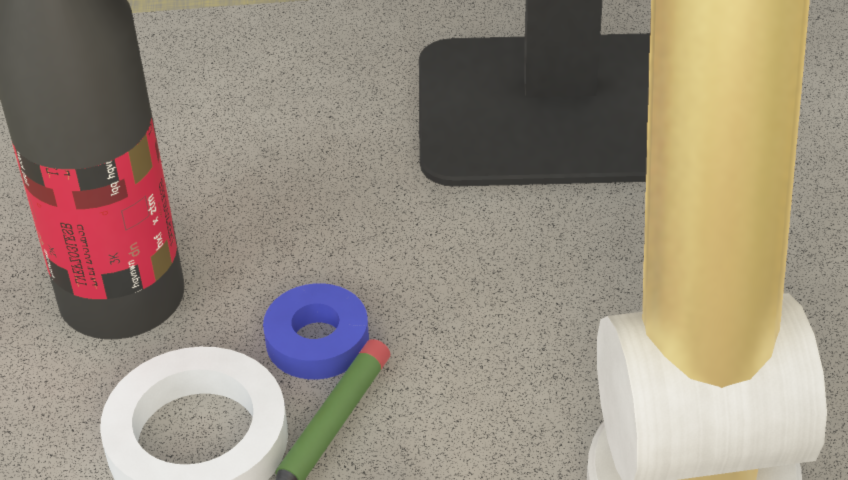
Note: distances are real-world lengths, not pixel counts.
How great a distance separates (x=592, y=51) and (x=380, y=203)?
0.655 feet

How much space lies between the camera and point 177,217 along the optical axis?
1.148 meters

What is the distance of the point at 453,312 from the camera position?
1.074 meters

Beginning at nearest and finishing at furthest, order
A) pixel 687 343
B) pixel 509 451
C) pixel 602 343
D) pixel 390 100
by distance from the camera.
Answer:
pixel 687 343
pixel 602 343
pixel 509 451
pixel 390 100

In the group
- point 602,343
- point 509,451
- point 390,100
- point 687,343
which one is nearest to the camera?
point 687,343

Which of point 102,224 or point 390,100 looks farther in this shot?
point 390,100

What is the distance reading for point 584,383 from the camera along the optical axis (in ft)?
3.366

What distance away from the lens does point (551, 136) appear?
118.5 cm

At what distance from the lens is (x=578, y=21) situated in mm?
1168

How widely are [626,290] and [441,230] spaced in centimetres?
14.2

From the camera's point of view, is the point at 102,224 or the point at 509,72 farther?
the point at 509,72

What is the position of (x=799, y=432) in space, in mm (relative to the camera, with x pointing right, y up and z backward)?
(202, -104, -848)

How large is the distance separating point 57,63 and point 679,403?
1.307 feet

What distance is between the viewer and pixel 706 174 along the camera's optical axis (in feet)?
2.513

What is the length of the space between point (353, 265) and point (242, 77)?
23.4 cm

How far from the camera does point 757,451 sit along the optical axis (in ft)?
2.792

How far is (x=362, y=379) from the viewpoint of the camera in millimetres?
1013

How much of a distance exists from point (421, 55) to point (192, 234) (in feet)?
0.826

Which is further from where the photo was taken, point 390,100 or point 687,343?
point 390,100

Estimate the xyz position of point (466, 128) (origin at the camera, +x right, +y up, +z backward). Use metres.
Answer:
(0.032, 0.085, -1.194)

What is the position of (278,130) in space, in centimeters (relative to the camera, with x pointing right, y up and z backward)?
(-11.2, 8.4, -121.4)

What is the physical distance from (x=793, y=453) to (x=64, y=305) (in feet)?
1.614

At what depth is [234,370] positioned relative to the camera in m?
1.010
